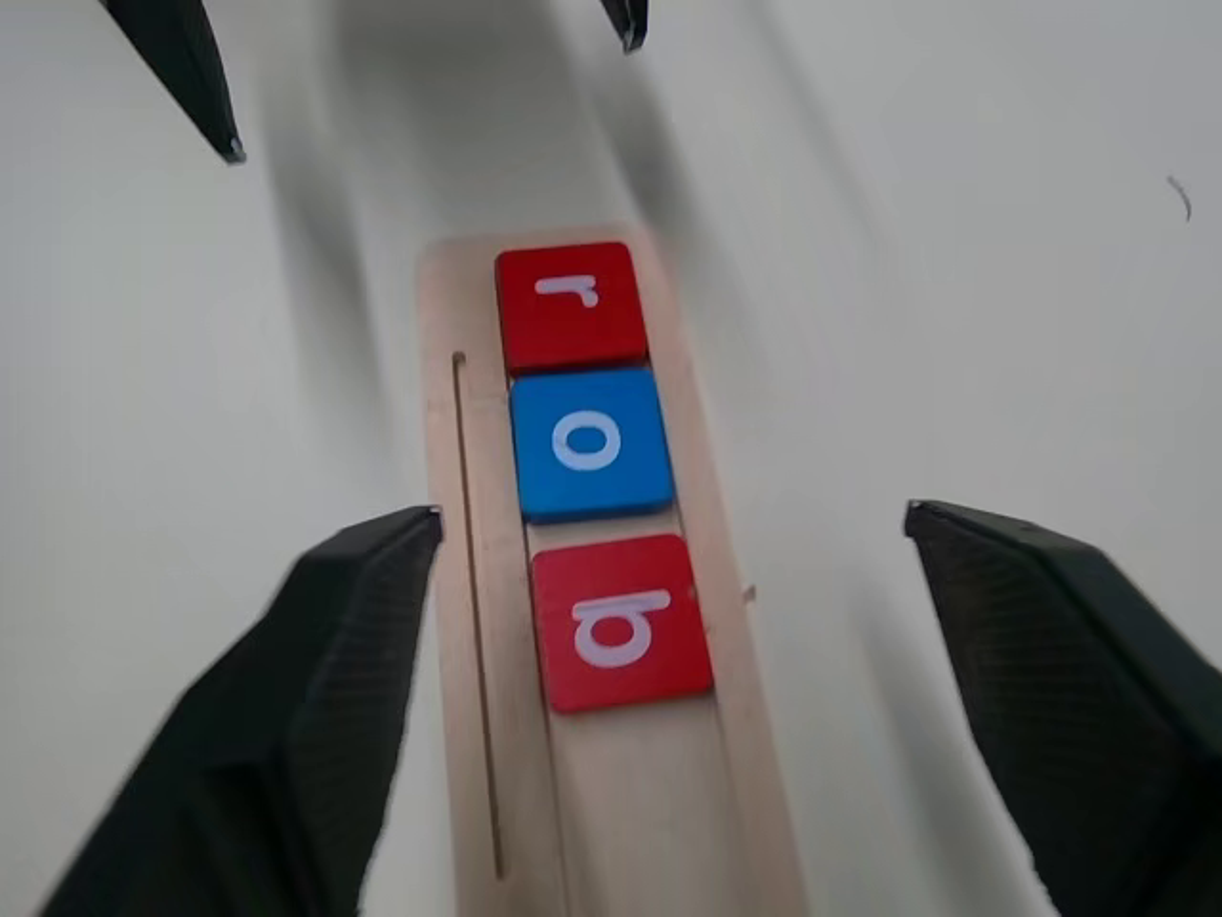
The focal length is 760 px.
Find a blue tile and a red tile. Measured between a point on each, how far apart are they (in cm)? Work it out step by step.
Blue tile: pixel (587, 428), depth ≈ 14.3 cm
Red tile: pixel (617, 610), depth ≈ 13.1 cm
Difference in the image plane ≈ 3.2 cm
Depth difference = 14.3 − 13.1 = 1.2 cm
Straight-line distance = √(difference in the image plane² + depth difference²) = √(3.2² + 1.2²) = 3.4 cm
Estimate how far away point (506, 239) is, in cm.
17.0
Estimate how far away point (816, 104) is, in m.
0.19
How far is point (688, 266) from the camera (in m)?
0.17
